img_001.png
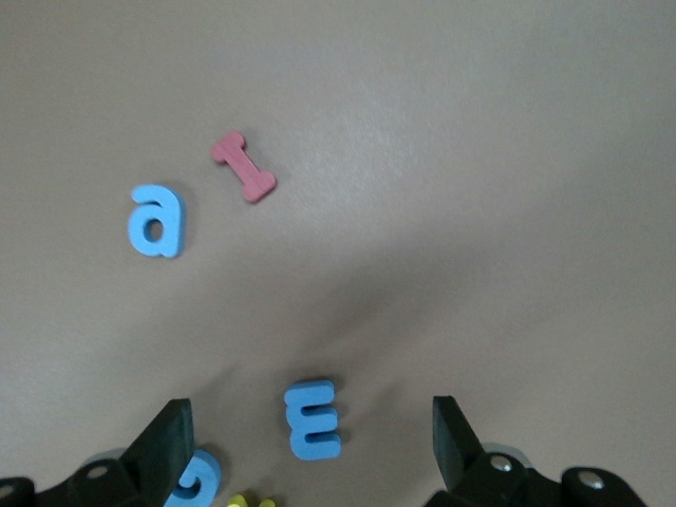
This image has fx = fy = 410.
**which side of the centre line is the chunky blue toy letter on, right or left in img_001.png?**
left

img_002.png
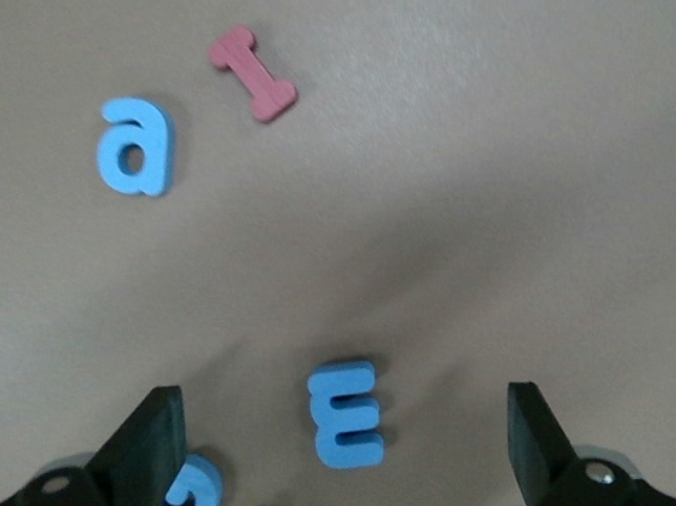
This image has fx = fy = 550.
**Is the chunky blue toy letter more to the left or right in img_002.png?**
left

